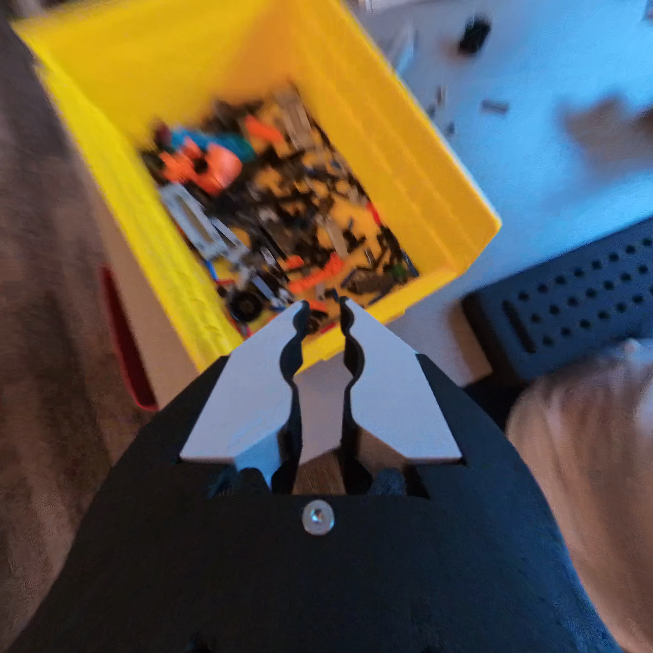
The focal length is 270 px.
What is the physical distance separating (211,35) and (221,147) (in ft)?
0.276

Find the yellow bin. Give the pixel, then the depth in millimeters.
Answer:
(417, 148), 209 millimeters

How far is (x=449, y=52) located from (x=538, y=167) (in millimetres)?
179

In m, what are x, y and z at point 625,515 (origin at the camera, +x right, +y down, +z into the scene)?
(0.261, 0.165, 0.240)

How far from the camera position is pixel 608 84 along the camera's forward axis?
337 mm

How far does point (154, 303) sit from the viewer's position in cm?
26.0

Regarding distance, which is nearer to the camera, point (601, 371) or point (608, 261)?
point (608, 261)

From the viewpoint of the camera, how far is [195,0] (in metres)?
0.212

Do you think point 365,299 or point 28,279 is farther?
point 28,279

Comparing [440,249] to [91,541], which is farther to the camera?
[440,249]

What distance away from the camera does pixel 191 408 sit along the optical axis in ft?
0.249

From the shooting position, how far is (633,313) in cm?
26.8

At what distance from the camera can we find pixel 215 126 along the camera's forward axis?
0.286 m

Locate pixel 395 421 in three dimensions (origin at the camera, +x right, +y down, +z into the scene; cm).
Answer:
(1.8, 2.5, 7.2)

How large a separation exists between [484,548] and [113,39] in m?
0.353

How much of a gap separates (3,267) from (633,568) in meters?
1.606

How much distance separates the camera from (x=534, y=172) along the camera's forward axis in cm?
31.2

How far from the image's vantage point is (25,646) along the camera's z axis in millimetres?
40
